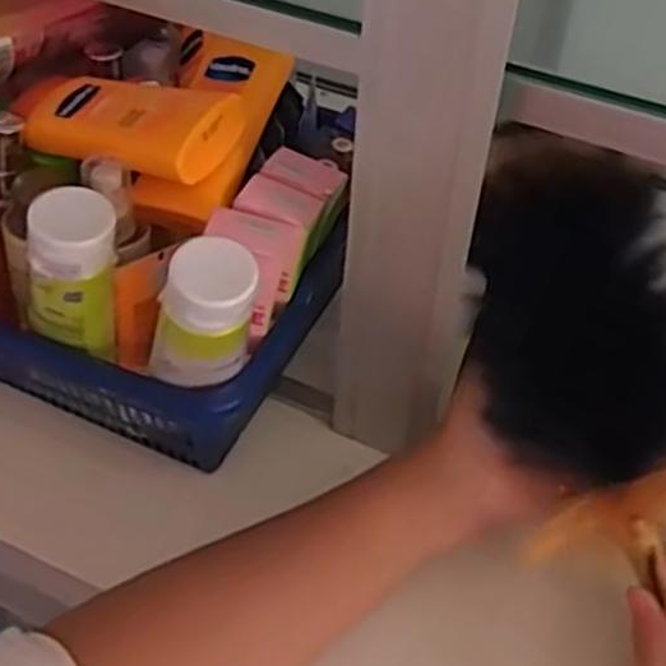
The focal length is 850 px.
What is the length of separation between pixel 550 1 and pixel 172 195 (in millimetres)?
344

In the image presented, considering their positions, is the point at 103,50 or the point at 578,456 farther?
the point at 103,50

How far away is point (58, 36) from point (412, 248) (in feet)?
0.828

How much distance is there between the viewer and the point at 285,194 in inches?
17.26

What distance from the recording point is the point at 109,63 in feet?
1.645

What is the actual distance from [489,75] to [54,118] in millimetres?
251

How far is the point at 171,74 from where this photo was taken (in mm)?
512

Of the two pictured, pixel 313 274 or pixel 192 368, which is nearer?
pixel 192 368

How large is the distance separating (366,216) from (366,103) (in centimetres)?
6.1

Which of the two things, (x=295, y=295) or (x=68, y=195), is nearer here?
(x=68, y=195)

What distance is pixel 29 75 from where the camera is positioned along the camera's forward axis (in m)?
0.500

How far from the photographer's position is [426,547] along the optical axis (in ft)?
1.429

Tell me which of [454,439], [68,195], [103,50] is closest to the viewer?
[68,195]

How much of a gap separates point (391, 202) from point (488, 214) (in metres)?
0.092

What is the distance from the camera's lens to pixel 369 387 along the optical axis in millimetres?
490

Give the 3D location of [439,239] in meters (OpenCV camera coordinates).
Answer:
(0.049, -0.044, 0.385)

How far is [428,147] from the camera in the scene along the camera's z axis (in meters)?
0.349

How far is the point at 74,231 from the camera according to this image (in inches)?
15.41

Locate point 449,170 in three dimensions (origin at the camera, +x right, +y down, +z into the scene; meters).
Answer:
(0.049, -0.069, 0.351)

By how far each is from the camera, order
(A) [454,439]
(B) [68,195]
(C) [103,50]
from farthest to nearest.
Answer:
(C) [103,50] > (A) [454,439] > (B) [68,195]

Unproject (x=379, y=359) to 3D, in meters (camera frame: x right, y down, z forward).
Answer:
(0.026, 0.012, 0.469)

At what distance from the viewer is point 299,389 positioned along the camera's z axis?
1.824 feet

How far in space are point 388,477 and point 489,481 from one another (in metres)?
0.050
